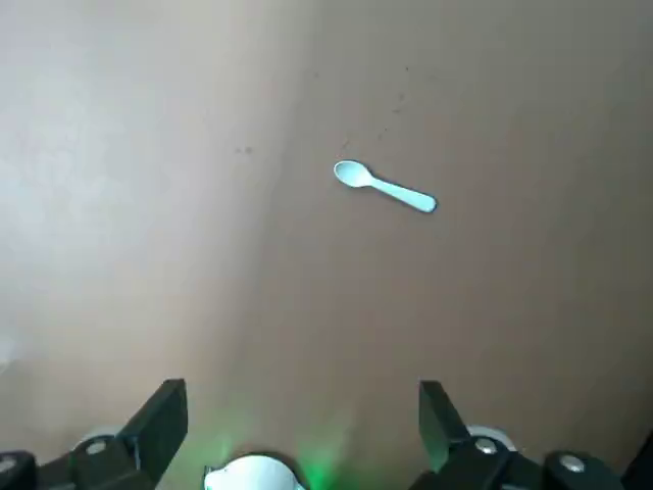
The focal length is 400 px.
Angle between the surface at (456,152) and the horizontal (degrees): 0°
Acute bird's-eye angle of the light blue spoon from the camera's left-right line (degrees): 25°
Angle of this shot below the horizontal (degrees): 73°
